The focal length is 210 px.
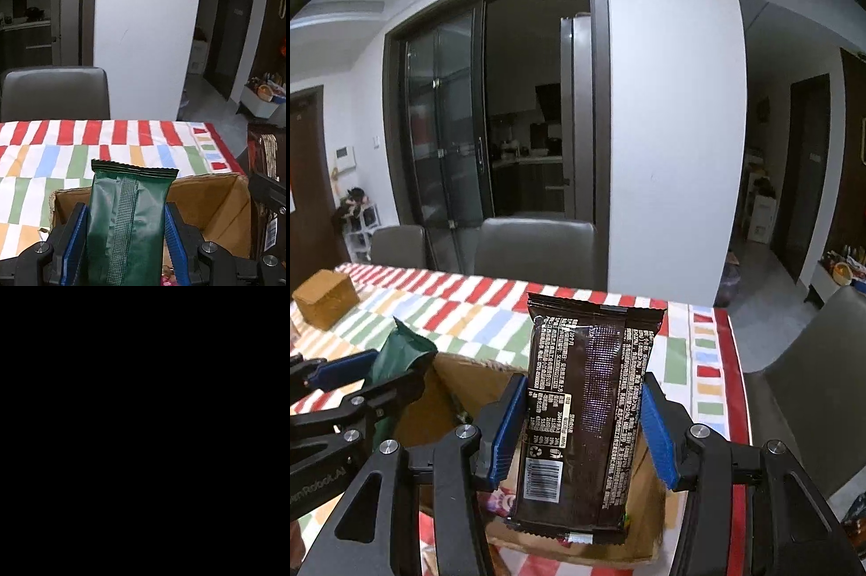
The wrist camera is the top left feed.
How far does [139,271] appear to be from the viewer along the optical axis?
9.2 cm

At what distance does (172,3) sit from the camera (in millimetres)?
1027

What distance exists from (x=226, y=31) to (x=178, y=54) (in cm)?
208.8

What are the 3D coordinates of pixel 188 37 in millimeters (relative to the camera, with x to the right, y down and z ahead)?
(288, -653, 1177)

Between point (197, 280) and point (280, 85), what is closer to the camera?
point (197, 280)

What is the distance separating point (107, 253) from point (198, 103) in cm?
258.1

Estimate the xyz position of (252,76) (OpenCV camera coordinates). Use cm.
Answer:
(129.2, -79.2, 216.2)

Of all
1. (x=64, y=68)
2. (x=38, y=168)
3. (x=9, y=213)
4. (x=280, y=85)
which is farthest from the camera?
(x=280, y=85)

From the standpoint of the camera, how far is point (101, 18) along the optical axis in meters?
1.037

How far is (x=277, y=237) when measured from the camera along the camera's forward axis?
0.403 ft

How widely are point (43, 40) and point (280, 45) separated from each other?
321.4 cm

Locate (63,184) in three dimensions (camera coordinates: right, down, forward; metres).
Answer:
(-0.155, 0.081, 0.388)

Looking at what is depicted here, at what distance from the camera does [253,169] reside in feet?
0.452

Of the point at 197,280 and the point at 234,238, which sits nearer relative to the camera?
the point at 197,280

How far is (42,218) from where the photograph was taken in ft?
1.046

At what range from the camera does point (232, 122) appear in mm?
2269

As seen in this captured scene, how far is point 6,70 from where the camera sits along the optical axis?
9.167 feet

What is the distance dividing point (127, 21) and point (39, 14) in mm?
2574

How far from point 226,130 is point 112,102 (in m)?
1.293

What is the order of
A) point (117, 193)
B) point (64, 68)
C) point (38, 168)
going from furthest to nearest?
point (64, 68) → point (38, 168) → point (117, 193)

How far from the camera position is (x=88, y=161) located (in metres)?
0.450

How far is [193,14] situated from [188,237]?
1.326 meters

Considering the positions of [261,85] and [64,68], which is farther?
[261,85]
